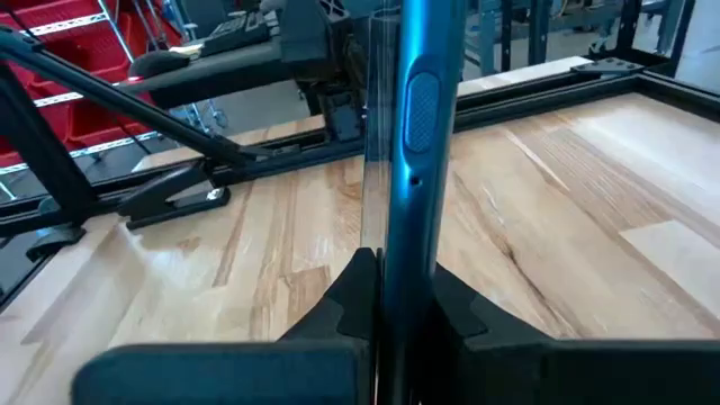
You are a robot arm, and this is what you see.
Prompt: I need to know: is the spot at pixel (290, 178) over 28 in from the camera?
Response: No.

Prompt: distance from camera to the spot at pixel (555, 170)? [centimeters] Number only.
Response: 35.6

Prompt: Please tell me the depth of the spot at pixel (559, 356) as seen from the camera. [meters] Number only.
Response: 0.036

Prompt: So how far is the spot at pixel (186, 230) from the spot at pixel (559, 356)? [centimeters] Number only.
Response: 42.1

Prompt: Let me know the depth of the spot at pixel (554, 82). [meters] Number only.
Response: 0.506

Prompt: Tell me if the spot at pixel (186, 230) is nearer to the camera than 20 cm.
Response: No.

